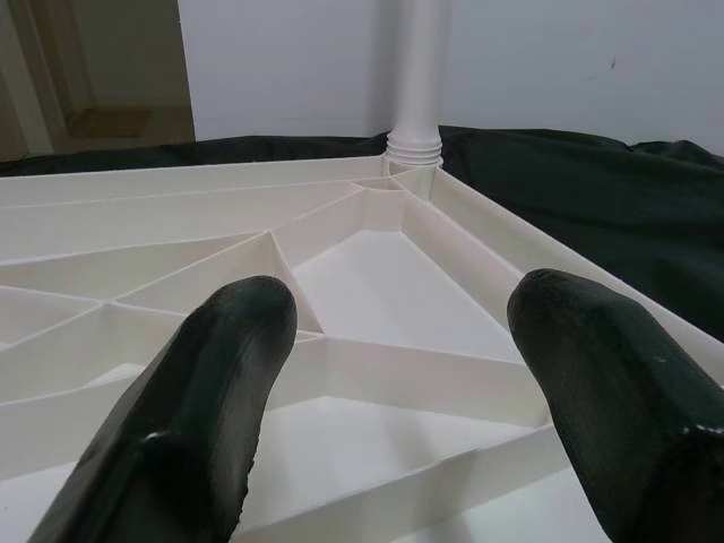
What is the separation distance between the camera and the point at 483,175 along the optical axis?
1.327 feet

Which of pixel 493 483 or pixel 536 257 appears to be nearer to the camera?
pixel 493 483

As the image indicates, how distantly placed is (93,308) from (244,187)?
13.4 centimetres

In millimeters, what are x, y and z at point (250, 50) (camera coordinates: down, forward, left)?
(-202, 418, 107)

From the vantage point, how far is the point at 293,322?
0.316 feet

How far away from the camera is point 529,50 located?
1.595 ft

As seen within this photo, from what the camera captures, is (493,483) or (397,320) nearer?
(493,483)

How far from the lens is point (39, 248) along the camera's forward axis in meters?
0.235

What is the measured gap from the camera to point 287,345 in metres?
0.093

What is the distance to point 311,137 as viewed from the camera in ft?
1.463

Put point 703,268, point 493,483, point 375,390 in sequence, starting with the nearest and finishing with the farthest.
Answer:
point 493,483 → point 375,390 → point 703,268

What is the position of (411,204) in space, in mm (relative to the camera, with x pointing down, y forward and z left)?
(-44, 311, -31)

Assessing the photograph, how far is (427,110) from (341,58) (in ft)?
0.447

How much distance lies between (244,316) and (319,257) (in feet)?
0.647

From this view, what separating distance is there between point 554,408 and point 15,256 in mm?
263

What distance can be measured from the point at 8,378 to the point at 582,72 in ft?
1.902

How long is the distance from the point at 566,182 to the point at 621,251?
115 millimetres

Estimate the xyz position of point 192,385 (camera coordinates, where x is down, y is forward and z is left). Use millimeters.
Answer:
(16, 61, 23)

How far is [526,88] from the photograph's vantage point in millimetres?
505

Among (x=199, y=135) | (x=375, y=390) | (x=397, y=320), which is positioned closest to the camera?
(x=375, y=390)

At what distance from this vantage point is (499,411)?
0.180 meters

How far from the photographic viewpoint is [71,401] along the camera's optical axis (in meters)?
0.143

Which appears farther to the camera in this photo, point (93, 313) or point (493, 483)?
point (93, 313)
